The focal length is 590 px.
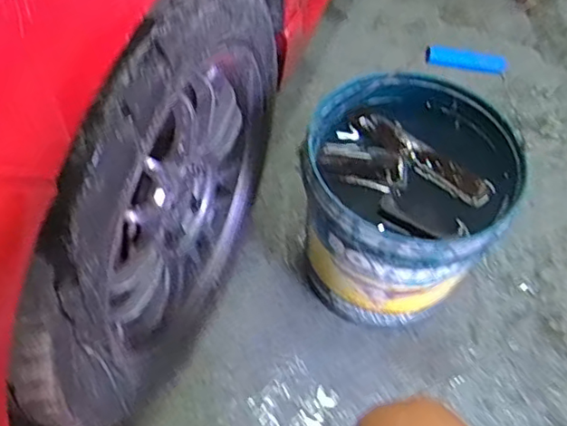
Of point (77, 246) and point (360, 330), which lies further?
point (360, 330)

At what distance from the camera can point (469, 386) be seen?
3.164ft

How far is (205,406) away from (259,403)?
8.6cm

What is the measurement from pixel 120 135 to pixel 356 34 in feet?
3.568

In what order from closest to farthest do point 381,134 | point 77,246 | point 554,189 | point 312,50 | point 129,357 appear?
point 77,246, point 129,357, point 381,134, point 554,189, point 312,50

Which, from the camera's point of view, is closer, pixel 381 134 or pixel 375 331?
pixel 381 134

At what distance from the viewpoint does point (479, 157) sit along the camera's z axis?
0.909 meters

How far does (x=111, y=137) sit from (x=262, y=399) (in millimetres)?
581

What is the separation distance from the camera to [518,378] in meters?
0.973

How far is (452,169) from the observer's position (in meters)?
0.862

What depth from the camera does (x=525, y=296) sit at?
1.060m

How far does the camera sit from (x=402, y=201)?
0.802 meters

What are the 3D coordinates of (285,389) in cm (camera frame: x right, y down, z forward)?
(0.4, 28.6, 96.0)

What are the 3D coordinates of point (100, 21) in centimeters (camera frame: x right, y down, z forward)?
(-13.5, -14.1, 43.6)

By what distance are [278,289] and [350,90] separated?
0.372 meters

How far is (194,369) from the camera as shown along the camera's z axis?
965mm

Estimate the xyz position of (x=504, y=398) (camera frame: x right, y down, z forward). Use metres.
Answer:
(0.357, 0.299, 0.953)

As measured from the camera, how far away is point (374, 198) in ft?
2.773

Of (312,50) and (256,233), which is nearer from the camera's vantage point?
(256,233)

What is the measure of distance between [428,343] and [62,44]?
2.609 feet

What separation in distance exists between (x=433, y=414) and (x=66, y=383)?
0.368m

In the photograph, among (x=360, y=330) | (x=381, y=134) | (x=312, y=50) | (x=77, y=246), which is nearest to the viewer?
(x=77, y=246)

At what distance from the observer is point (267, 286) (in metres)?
1.049
